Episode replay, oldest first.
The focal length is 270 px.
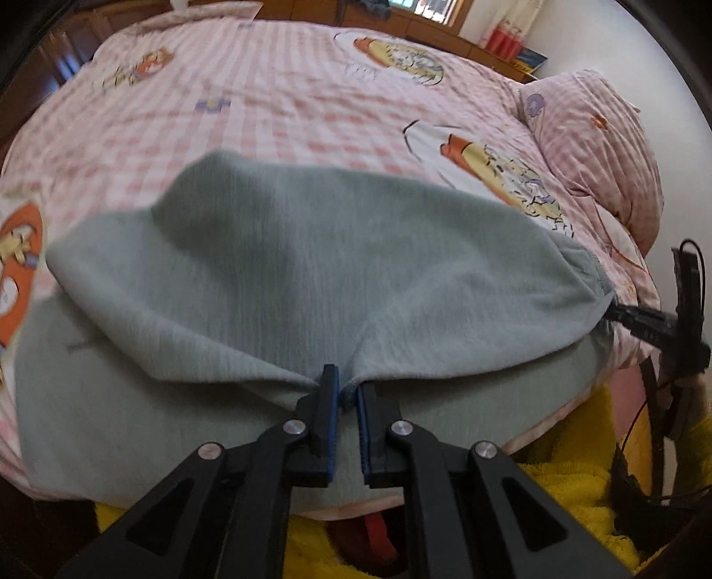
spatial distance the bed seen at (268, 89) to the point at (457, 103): 20 in
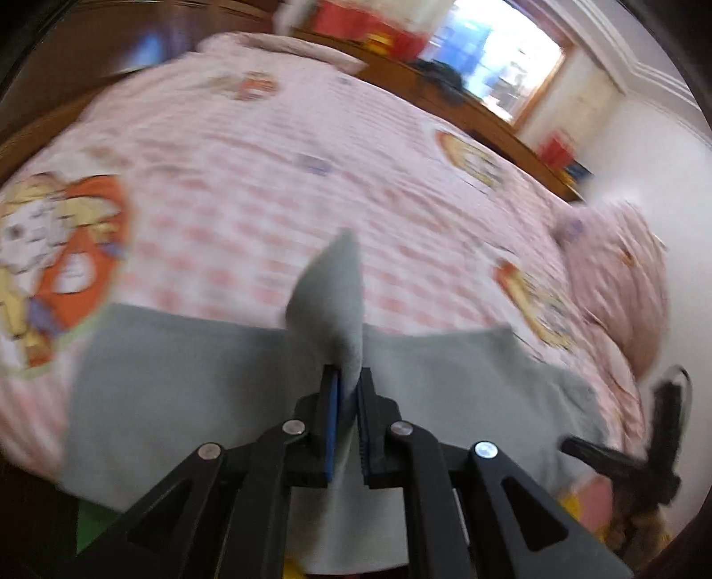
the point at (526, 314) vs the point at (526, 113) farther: The point at (526, 113)
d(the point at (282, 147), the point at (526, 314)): 19 in
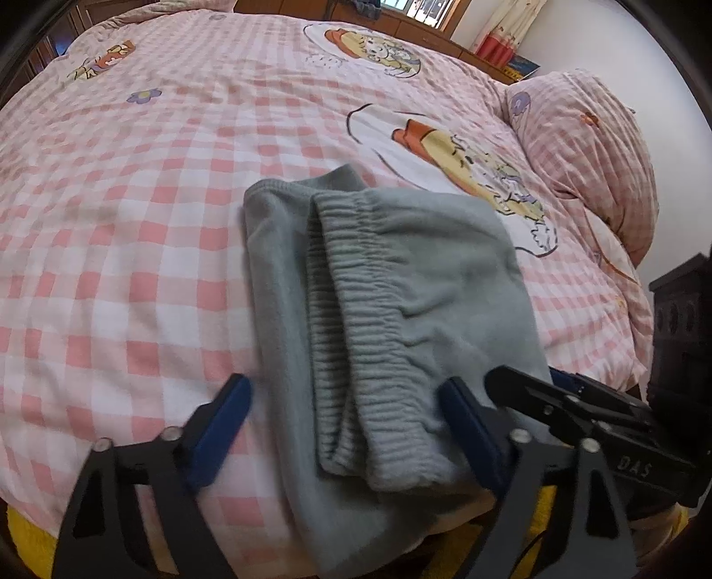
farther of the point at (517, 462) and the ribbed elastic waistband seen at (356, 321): The ribbed elastic waistband seen at (356, 321)
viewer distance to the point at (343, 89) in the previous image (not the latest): 25 in
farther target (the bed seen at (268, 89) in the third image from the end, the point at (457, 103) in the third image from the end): The point at (457, 103) in the third image from the end
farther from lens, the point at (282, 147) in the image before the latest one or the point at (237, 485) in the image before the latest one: The point at (282, 147) in the image before the latest one
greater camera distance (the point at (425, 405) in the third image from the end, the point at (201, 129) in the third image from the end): The point at (201, 129) in the third image from the end
